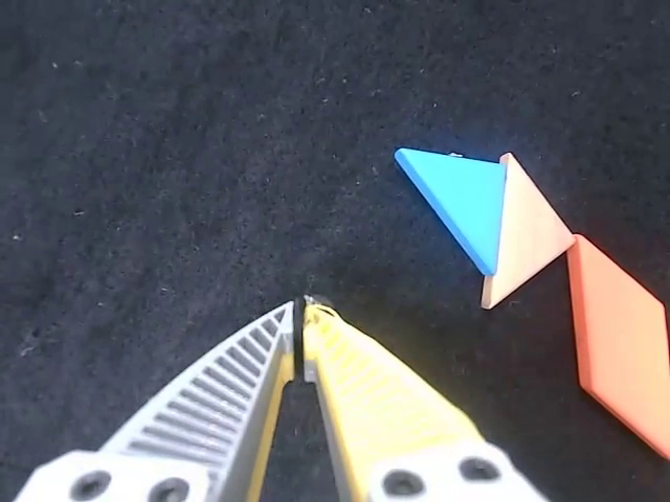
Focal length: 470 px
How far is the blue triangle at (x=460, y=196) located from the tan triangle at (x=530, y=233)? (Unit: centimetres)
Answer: Roughly 2.5 centimetres.
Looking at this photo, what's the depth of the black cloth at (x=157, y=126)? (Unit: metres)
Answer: Roughly 0.150 metres.
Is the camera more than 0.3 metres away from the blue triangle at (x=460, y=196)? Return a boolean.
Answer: False
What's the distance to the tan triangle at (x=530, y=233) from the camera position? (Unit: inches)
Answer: Roughly 5.8 inches.
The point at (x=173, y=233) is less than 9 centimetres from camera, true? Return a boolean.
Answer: False
